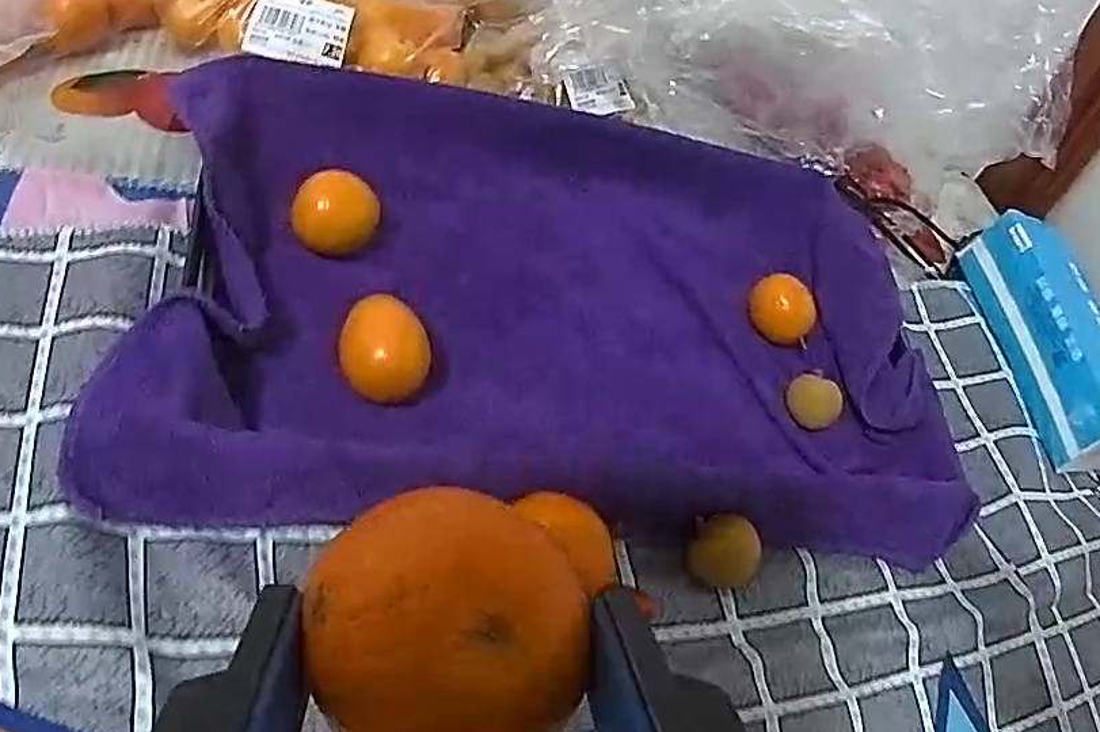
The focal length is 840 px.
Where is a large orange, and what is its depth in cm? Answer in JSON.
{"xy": [441, 616], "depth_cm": 10.1}
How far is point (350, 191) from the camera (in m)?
0.32
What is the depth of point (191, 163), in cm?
35.4
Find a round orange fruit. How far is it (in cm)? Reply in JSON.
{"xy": [592, 536], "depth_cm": 25.2}
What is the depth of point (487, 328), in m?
0.34
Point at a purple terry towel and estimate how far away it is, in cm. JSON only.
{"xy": [577, 260], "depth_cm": 37.5}
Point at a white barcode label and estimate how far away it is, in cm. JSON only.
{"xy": [297, 29], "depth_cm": 39.0}
